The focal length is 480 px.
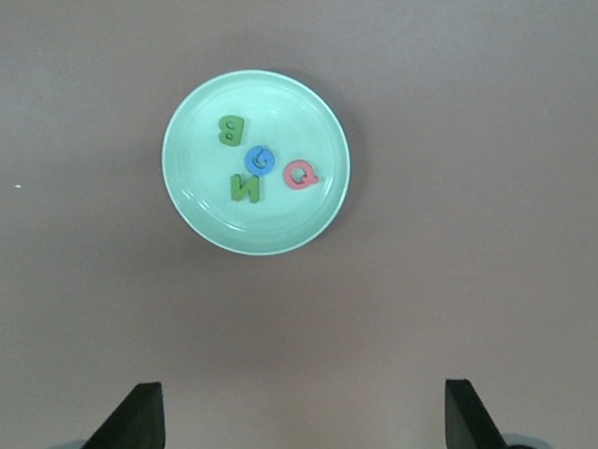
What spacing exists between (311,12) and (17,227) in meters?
0.416

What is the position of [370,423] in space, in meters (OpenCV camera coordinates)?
(0.095, 0.262, 0.625)

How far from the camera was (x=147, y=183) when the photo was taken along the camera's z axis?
0.550 metres

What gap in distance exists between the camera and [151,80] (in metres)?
0.516

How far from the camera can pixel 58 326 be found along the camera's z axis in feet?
2.023

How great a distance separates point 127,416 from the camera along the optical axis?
131mm

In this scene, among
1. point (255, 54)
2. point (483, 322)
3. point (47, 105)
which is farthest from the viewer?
point (483, 322)

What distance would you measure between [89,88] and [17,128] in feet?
0.315

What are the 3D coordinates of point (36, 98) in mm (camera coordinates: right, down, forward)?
(-282, -137, 531)

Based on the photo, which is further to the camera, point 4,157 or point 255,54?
point 4,157

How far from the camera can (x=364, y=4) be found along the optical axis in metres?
0.474

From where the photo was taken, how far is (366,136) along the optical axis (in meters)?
0.514

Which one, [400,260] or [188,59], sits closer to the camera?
[188,59]

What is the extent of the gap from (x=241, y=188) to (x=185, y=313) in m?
0.178

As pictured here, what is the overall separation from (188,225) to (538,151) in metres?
0.402

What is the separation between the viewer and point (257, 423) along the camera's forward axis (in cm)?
63.8

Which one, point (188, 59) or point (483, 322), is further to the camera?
point (483, 322)

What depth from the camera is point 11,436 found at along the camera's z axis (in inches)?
26.55

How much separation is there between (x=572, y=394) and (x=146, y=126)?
61.5cm

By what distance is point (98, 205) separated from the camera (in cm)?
56.3

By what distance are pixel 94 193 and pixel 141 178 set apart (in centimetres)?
5.9

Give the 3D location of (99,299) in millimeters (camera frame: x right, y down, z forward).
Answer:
(-242, 91, 600)

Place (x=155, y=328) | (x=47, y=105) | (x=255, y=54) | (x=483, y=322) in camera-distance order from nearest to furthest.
(x=255, y=54) < (x=47, y=105) < (x=483, y=322) < (x=155, y=328)
